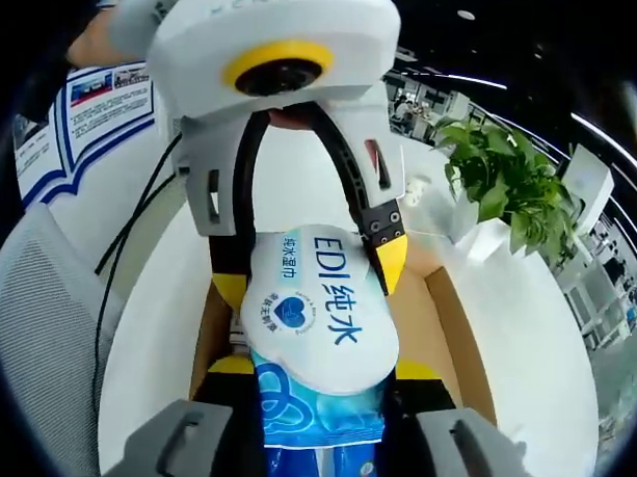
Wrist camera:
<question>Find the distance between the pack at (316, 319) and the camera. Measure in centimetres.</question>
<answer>About 9.0 cm.</answer>
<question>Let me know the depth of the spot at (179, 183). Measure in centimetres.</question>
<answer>Approximately 188.9 cm.</answer>
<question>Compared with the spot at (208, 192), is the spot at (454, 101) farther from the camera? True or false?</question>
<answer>true</answer>
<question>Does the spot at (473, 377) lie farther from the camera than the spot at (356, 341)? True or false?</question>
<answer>true</answer>
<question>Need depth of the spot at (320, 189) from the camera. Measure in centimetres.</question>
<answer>Approximately 51.9 cm.</answer>
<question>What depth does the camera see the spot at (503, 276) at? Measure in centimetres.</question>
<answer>I'd estimate 39.4 cm.</answer>
